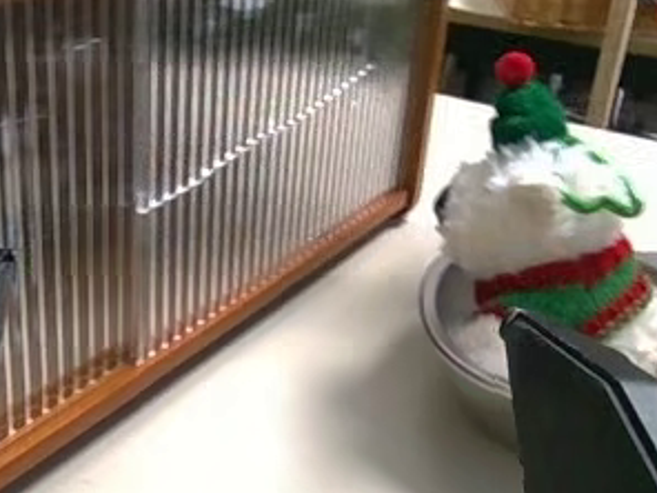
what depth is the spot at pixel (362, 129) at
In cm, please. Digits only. 43.6
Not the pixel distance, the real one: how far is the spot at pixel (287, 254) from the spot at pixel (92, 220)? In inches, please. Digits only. 5.4
